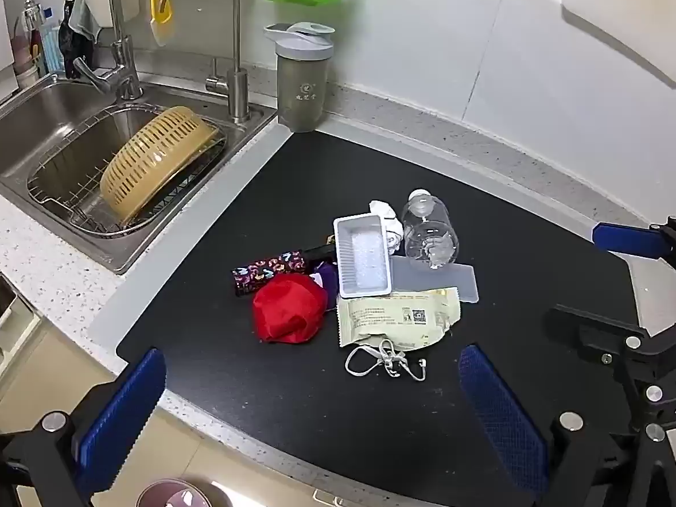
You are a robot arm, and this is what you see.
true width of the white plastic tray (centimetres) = 5.4
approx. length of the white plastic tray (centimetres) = 8.3
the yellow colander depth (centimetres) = 40.7
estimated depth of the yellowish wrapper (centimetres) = 32.8
